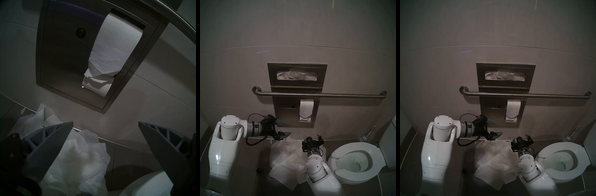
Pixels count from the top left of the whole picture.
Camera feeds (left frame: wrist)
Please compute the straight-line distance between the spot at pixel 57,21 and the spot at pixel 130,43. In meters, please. 0.278 m
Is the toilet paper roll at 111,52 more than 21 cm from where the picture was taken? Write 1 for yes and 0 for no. 1
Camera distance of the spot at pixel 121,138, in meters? 0.764 m
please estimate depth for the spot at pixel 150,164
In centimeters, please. 75.6 cm
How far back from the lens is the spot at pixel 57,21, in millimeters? 312 mm
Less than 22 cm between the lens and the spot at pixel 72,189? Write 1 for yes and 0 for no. 0
